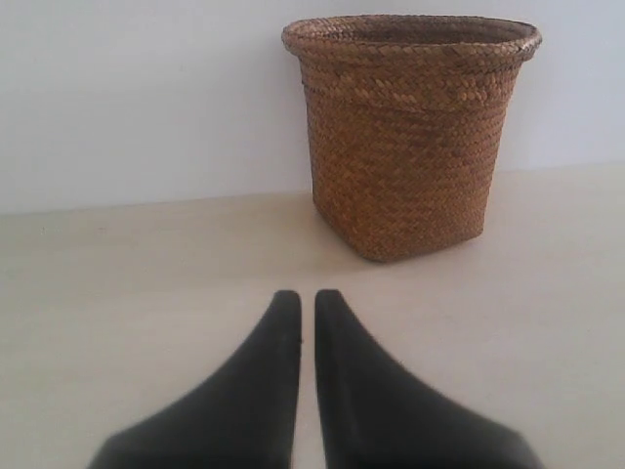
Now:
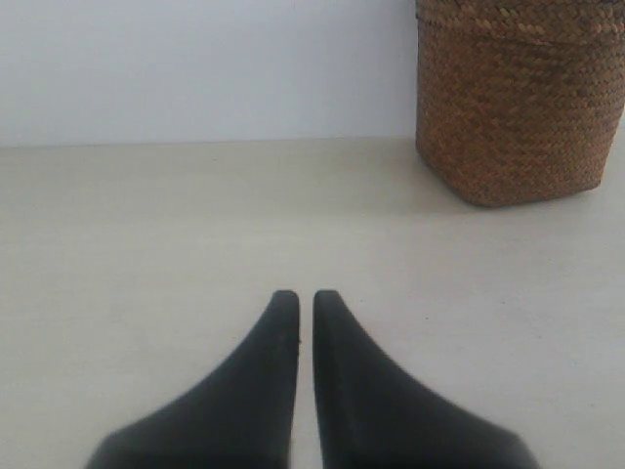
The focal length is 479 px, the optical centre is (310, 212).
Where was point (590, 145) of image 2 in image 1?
[469, 199]
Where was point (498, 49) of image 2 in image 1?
[377, 116]
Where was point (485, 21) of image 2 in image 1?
[363, 91]
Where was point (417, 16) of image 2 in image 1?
[303, 82]
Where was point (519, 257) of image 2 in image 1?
[414, 313]
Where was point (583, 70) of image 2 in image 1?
[455, 134]
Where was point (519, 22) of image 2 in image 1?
[393, 92]
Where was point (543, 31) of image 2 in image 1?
[416, 100]
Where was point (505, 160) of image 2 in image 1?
[395, 218]
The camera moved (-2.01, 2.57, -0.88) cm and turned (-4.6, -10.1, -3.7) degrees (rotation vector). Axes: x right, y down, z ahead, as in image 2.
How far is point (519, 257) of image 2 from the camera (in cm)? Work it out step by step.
Match in image 1: (414, 313)
Lens distortion: small
Corrected for the turn = (414, 313) rotated by (4.6, 10.1, 3.7) degrees = (499, 287)
Disparity in y = 287 - 257 = 30 px
Pixels from centre = 287 - 212 = 75 px
Depth = (focal length * move down - pixels from centre * move ahead) / disparity = (479 * 2.57 - 75 * (-0.88)) / 30 = (1231.03 - (-66)) / 30 = 1297.03 / 30 = 43.2 cm
